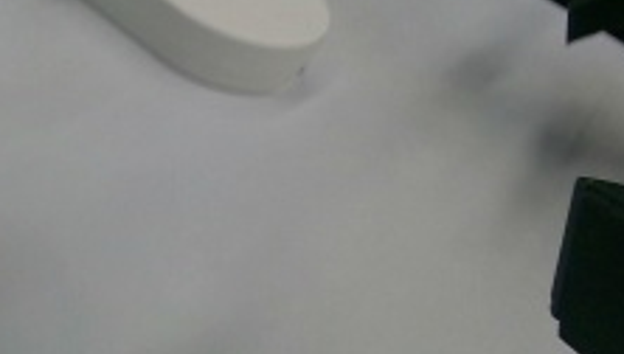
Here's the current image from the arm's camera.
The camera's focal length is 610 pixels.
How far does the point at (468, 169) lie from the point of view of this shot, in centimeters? 33.0 centimeters.
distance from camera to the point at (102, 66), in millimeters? 260 millimeters.
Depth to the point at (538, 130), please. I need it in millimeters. 390 millimeters.
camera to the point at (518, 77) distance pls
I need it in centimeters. 42.8 centimeters.
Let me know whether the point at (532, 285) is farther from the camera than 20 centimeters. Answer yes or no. Yes.
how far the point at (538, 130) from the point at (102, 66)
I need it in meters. 0.260 meters.
